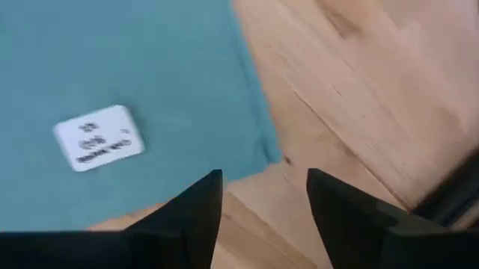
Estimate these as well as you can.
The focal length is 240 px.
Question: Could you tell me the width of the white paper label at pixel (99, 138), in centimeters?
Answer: 3.5 cm

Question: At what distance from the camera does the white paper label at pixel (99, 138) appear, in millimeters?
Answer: 163 mm

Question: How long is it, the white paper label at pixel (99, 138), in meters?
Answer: 0.052 m

